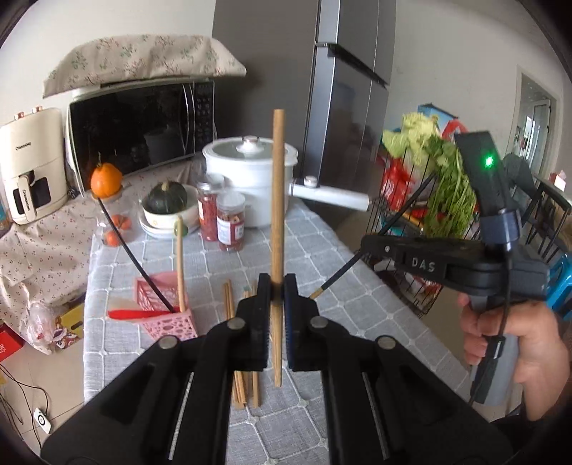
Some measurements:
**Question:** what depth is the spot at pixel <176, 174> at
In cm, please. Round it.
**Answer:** That's 65 centimeters.

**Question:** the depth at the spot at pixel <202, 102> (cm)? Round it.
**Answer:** It's roughly 56 centimeters from the lens.

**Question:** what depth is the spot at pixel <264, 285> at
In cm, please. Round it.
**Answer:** Approximately 11 centimeters.

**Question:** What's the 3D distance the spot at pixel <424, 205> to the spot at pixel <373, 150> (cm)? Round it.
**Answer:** My estimate is 88 centimeters.

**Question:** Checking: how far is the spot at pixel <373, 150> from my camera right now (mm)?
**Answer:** The camera is 1162 millimeters from the spot at pixel <373, 150>.

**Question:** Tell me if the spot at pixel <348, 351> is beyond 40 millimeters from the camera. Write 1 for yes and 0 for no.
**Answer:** 1

